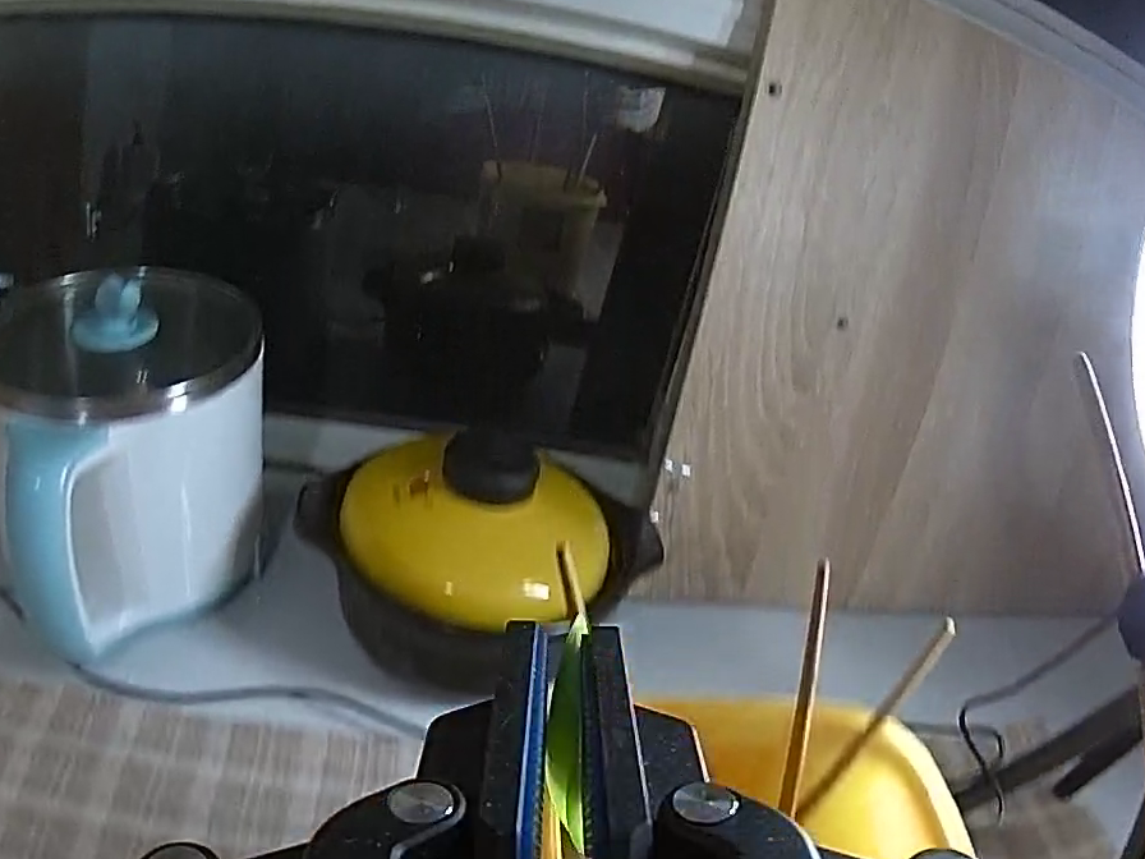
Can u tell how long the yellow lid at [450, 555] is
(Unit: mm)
141
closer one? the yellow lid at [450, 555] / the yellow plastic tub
yellow plastic tub
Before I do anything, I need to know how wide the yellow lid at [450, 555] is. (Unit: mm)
96
